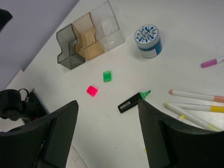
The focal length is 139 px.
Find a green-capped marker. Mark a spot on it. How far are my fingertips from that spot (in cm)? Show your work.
Where the fingertips would meet: at (107, 103), depth: about 14.9 cm
Green-capped marker: at (133, 101), depth: about 36.9 cm
Ahead = object depth - fingertip depth = 36.9 - 14.9 = 22.0 cm
Right of the fingertips: about 6.0 cm
Down from the fingertips: about 2.5 cm
Distance = sqrt(ahead^2 + right^2 + down^2) = sqrt(22.0^2 + 6.0^2 + 2.5^2) = 22.9 cm
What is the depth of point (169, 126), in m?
0.074
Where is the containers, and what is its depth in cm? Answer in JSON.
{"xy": [87, 41], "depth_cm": 54.7}
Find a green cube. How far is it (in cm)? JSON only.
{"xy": [107, 76], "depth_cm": 43.7}
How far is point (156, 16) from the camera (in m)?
0.450
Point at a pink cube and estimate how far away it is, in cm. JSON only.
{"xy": [92, 91], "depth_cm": 44.5}
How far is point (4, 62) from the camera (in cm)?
63.2
